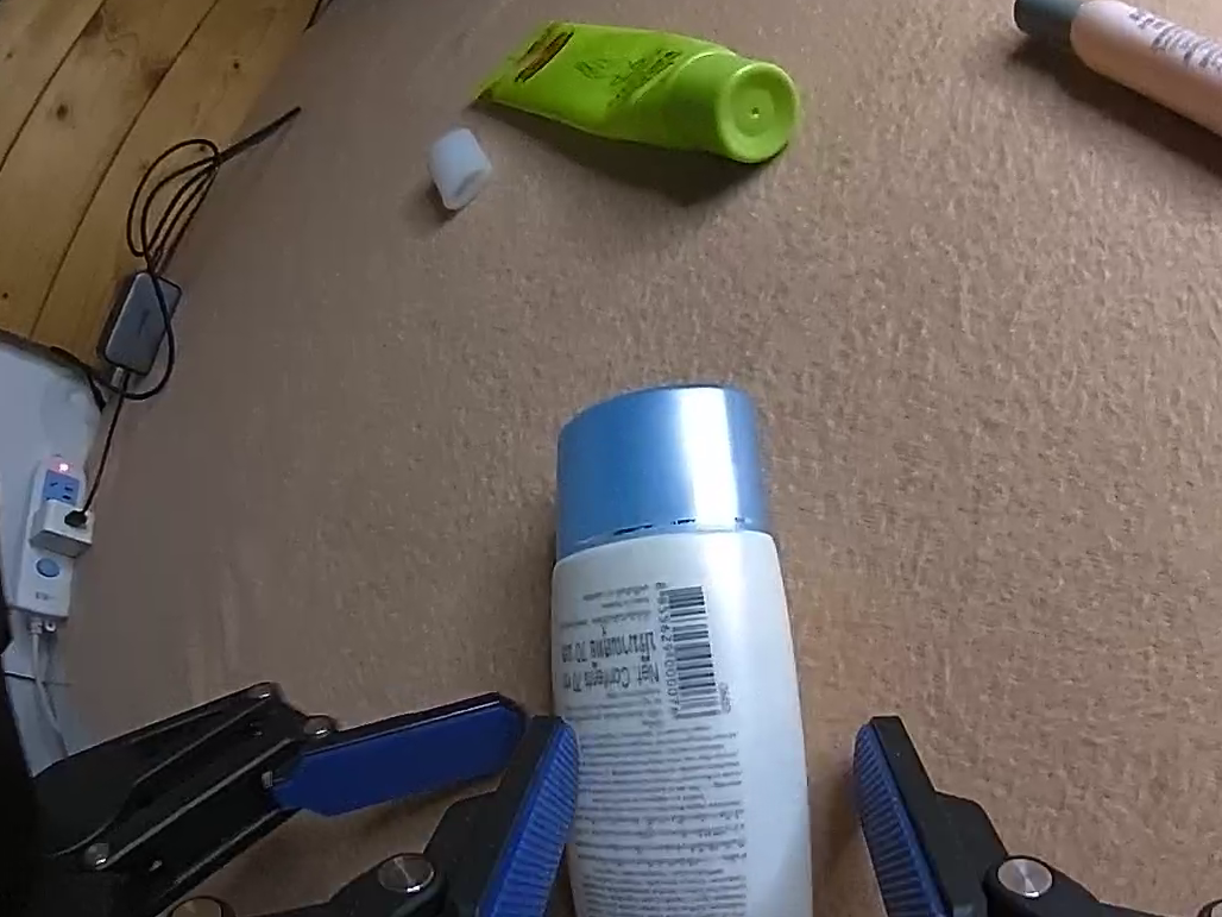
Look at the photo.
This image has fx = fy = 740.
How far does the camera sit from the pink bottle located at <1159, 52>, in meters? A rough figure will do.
0.11 meters

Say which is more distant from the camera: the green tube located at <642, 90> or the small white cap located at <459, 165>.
the small white cap

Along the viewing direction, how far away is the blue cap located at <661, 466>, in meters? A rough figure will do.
0.13 meters

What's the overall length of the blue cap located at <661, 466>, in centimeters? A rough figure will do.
4 centimeters

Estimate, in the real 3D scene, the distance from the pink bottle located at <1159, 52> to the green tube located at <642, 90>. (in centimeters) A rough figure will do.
13 centimeters

